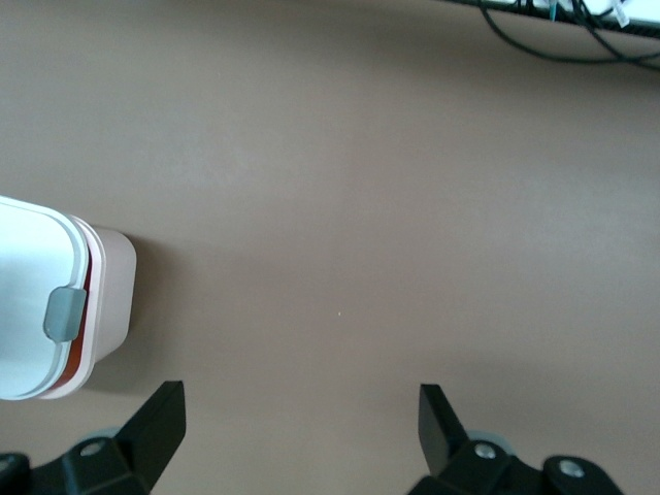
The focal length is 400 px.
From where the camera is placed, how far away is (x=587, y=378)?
2.045 feet

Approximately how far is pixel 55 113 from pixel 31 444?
1.771ft

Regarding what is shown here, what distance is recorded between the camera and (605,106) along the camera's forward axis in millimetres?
609

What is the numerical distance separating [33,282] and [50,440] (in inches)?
13.20

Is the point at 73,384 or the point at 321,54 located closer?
the point at 73,384

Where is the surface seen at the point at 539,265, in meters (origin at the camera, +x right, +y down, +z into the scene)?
(0.324, 0.026, 0.620)

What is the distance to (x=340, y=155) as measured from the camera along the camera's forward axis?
0.622 m

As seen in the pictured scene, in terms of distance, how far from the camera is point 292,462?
2.100ft

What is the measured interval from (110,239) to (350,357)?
389 millimetres

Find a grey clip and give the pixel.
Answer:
[64, 312]

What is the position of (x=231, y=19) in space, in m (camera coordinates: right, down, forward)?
(-0.158, -0.360, 0.620)

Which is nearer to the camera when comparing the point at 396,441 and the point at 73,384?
the point at 73,384

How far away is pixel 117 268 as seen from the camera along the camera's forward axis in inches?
21.25

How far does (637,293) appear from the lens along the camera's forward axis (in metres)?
0.617

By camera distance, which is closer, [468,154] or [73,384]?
[73,384]

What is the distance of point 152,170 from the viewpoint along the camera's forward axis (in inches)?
24.82

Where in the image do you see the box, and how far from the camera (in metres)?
(108,299), 0.524 metres

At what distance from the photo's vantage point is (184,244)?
633 mm

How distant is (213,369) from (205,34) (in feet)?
1.742
